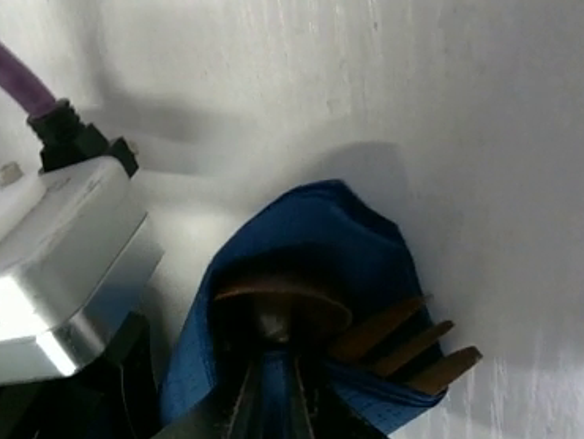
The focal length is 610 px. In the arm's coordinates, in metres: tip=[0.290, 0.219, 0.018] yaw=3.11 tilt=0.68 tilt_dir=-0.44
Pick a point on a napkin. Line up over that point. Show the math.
Napkin: pixel (324, 226)
Where the gripper would land: (295, 338)
Error right in the picture: about 0.012 m
Error up in the picture: about 0.039 m
Picture right, in the arm's axes = (cos(yaw), sin(yaw)) = (cos(3.11), sin(3.11)) = (-1.000, 0.032)
Picture up, in the arm's axes = (-sin(yaw), cos(yaw)) = (-0.032, -1.000)
Move = error right * picture right + error up * picture up = 0.012 * (-1.000, 0.032) + 0.039 * (-0.032, -1.000) = (-0.013, -0.039) m
Goal = tip + move = (0.290, 0.219) + (-0.013, -0.039) = (0.277, 0.180) m
Length of the move = sqrt((-0.013)^2 + (-0.039)^2) = 0.041 m
Lined up before moving (within 0.02 m)? 0.041 >= 0.02, so no
